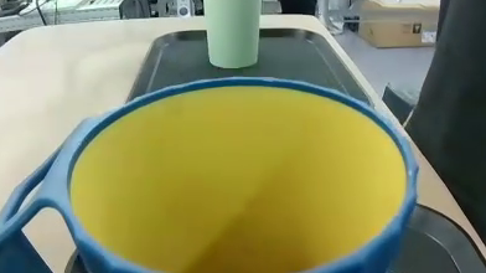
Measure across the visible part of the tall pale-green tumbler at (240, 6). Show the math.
Real size ≈ 7.2 cm
Endpoints: (205, 6), (260, 6)
Size in the image = 260 - 205 = 55 px
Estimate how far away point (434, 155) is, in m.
0.386
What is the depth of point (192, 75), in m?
0.579
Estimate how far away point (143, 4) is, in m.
2.090
